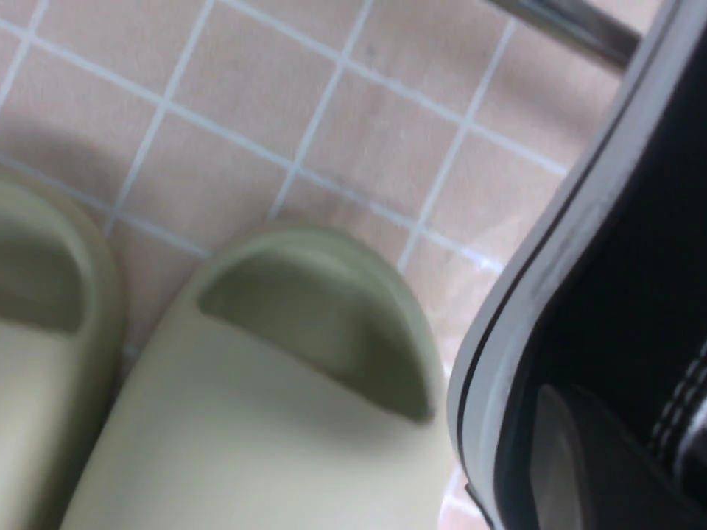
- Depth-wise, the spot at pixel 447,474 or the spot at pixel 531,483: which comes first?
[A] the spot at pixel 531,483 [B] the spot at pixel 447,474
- A
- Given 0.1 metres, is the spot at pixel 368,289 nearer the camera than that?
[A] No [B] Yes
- A
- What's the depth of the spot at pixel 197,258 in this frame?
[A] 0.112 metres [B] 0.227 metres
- B
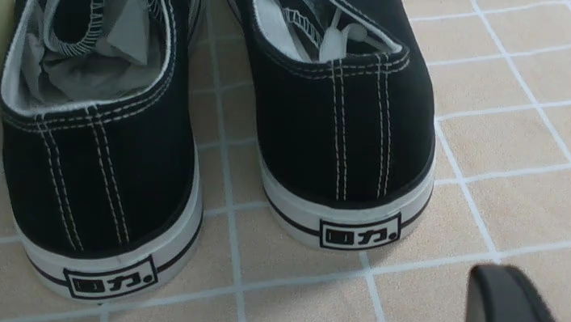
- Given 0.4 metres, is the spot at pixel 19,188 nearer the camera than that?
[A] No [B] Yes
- B
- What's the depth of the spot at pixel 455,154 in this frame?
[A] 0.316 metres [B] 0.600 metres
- A
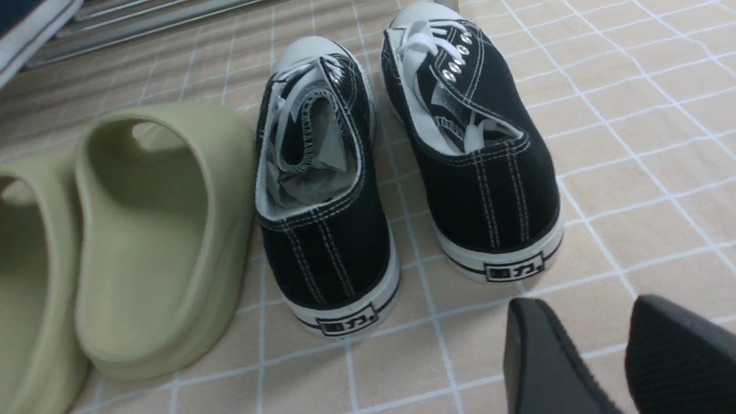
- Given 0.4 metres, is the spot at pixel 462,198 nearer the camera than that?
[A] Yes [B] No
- A
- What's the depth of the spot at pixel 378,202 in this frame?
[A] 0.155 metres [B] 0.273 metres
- B
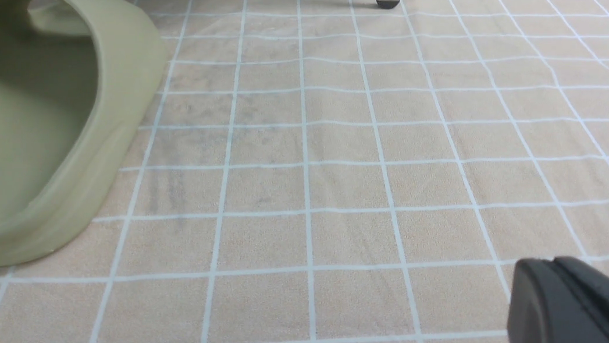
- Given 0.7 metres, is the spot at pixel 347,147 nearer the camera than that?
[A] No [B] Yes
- B
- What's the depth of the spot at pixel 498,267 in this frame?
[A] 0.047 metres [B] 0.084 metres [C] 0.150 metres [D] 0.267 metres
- D
